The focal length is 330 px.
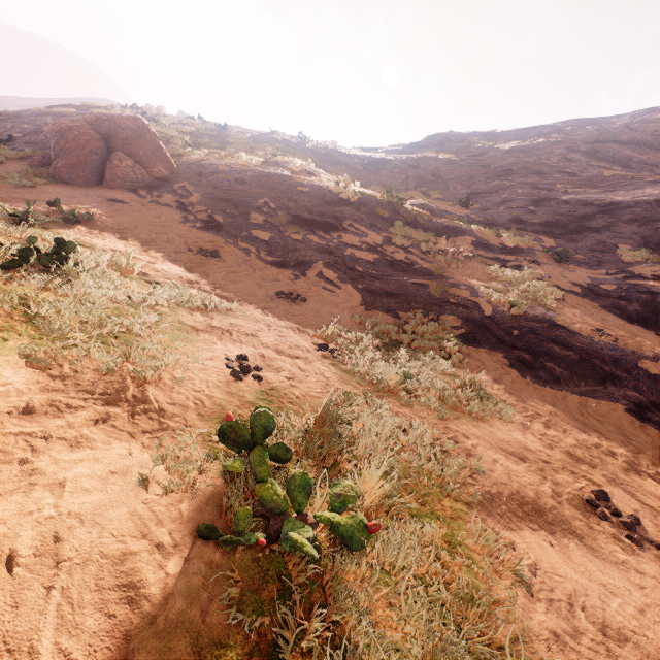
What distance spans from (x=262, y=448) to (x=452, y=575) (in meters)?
1.25

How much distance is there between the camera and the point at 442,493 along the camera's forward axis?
245cm

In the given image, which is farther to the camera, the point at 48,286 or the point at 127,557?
the point at 48,286

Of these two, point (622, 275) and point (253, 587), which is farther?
point (622, 275)

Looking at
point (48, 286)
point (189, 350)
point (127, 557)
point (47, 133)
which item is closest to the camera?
point (127, 557)

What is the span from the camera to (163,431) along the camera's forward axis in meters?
2.22

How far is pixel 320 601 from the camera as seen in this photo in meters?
1.50

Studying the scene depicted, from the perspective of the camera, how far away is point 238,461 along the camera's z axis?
1.95 m

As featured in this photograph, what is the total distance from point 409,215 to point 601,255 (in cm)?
667

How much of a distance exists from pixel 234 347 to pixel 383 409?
1.93 meters

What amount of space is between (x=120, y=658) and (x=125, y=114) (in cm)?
1505

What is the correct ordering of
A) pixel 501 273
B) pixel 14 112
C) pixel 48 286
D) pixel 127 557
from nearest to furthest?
pixel 127 557
pixel 48 286
pixel 501 273
pixel 14 112

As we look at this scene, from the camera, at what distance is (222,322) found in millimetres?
4660

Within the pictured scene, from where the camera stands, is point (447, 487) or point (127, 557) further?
point (447, 487)

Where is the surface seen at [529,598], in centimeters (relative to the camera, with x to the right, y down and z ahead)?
(115, 154, 190)

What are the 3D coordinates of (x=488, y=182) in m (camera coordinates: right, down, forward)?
(9.70, -9.07, 20.22)

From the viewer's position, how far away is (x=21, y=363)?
241cm

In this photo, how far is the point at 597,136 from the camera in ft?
81.9

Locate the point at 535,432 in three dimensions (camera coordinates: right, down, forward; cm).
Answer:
(264, 132, 424)

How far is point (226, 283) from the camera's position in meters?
6.71

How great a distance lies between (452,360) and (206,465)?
16.0 ft

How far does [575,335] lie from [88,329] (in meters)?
7.95

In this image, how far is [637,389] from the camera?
5.77m
